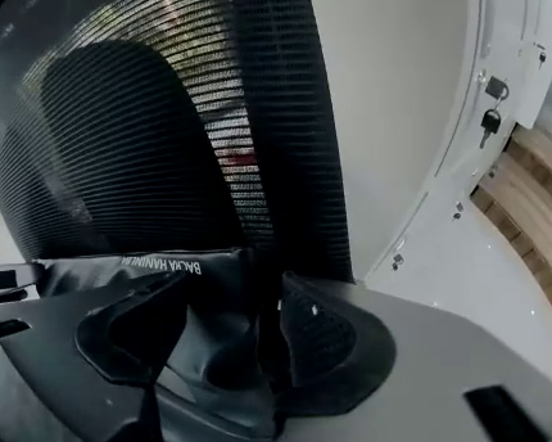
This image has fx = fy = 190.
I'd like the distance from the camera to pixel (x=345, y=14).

160 millimeters

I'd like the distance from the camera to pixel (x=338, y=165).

110 millimeters

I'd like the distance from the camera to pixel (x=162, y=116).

84 millimeters

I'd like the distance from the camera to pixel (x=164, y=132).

88 millimeters

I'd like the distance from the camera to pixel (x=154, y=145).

89 millimeters

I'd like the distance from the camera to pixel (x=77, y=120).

76 millimeters

